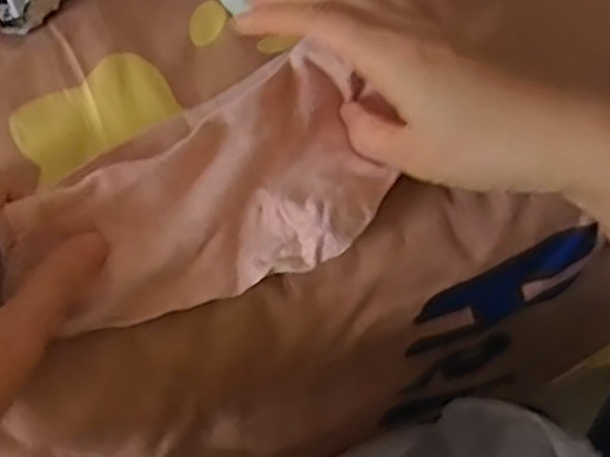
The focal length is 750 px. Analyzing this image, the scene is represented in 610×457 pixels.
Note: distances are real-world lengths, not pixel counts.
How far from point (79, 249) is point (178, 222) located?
4.2 cm

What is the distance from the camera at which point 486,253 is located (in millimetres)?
379

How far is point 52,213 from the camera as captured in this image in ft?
0.935

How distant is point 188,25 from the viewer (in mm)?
398

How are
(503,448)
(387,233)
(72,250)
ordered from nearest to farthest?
(72,250) → (387,233) → (503,448)

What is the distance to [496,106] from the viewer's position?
30.5 centimetres

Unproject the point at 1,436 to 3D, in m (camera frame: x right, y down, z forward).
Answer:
(-0.125, 0.086, 0.303)

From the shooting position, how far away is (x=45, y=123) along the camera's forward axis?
35.1cm

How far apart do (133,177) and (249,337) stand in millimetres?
94

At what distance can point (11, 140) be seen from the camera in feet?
1.134

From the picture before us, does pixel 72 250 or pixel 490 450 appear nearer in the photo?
pixel 72 250

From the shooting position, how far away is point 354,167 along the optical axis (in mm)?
350

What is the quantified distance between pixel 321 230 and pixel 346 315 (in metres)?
0.060

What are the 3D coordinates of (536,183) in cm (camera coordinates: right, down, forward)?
(9.4, -1.8, 31.2)

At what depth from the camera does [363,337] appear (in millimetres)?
383

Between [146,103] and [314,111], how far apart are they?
0.081m

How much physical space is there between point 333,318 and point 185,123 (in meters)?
0.115

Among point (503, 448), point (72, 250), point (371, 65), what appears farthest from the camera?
point (503, 448)

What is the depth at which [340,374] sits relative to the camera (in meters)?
0.403

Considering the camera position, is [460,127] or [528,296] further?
[528,296]

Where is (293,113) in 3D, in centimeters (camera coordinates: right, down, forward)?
(-0.6, -5.3, 34.8)

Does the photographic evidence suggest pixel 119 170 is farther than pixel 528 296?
No

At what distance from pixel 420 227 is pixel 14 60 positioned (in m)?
0.214
